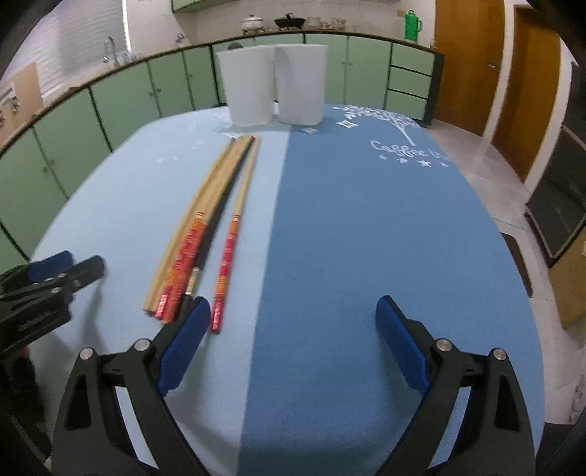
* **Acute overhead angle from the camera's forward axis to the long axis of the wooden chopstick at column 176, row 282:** 7°
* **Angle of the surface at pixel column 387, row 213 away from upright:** 90°
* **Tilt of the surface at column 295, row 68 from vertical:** 5°
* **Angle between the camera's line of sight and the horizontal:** 50°
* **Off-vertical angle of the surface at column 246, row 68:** 5°
